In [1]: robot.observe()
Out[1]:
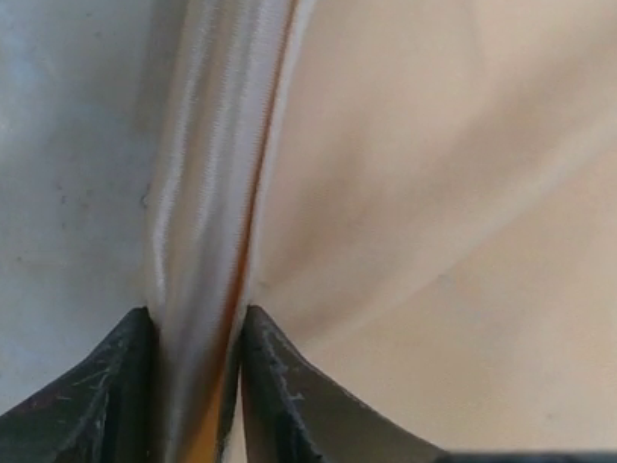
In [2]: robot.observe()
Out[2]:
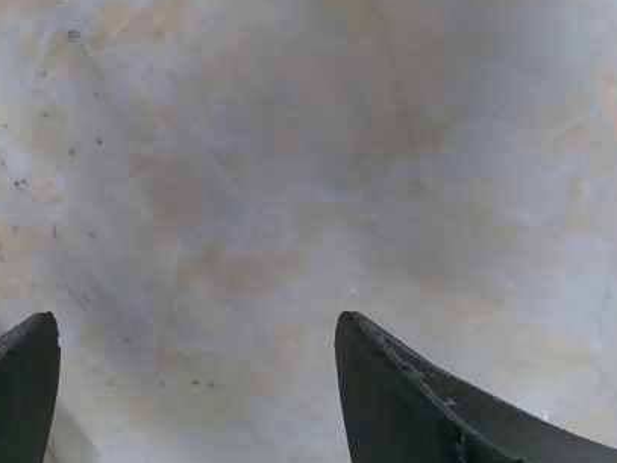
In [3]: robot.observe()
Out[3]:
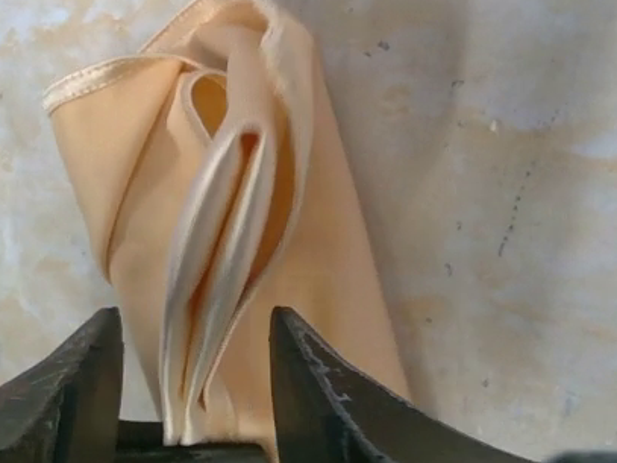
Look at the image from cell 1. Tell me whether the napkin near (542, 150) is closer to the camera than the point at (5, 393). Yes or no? no
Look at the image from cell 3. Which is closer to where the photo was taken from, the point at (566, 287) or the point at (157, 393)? For the point at (566, 287) versus the point at (157, 393), closer to the camera is the point at (566, 287).
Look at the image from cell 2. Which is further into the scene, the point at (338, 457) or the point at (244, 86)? Of the point at (338, 457) and the point at (244, 86), the one farther from the camera is the point at (338, 457).
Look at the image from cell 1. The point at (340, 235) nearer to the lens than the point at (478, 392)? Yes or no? yes
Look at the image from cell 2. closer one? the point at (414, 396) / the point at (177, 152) Of the point at (414, 396) and the point at (177, 152), the shallower in depth is the point at (414, 396).
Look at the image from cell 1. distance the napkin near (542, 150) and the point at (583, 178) A string stretched from the napkin near (542, 150) to the point at (583, 178) would measure 1.7 cm.
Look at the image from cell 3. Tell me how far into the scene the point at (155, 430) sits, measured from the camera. The estimated depth of the point at (155, 430) from the camera is 18.7 cm.
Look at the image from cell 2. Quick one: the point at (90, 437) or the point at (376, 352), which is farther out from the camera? In terms of distance to the camera, between the point at (376, 352) and the point at (90, 437) the larger belongs to the point at (90, 437).
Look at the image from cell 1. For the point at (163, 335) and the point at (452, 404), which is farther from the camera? Comparing the point at (452, 404) and the point at (163, 335), the more distant object is the point at (452, 404).
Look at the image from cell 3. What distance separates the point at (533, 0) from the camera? From the lens, the point at (533, 0) is about 15.7 cm away.
